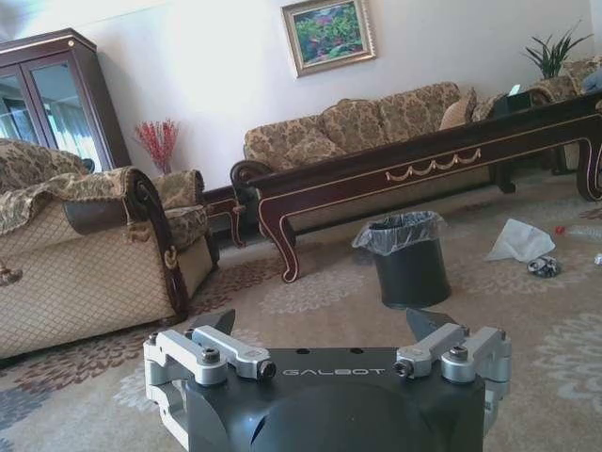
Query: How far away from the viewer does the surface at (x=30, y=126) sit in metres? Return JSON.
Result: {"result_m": 3.22}
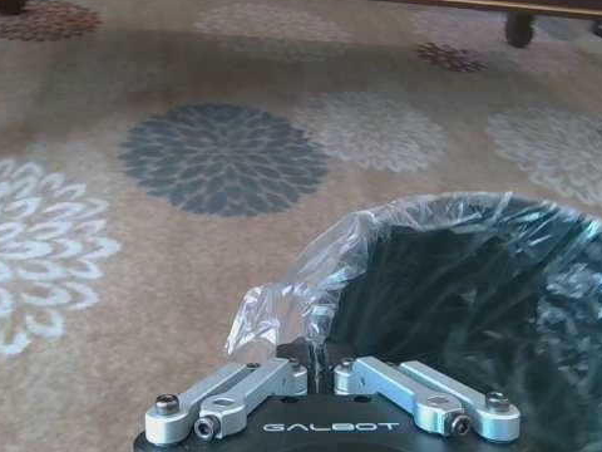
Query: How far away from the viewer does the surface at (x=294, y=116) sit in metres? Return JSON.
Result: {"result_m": 1.07}
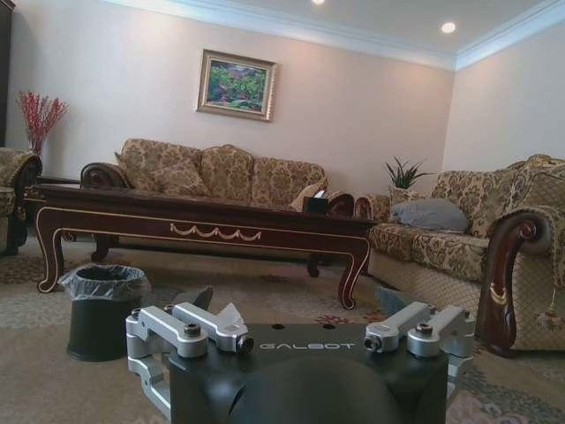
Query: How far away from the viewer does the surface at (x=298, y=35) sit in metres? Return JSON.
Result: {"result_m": 3.82}
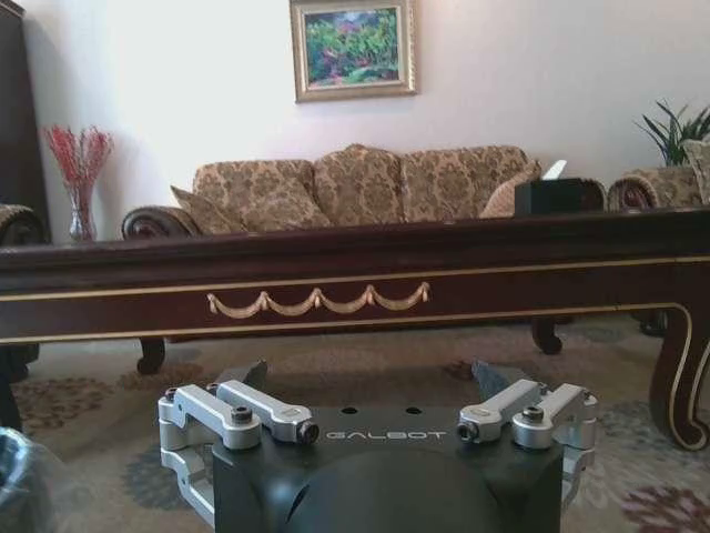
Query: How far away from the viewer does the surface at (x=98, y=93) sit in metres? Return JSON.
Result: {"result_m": 2.93}
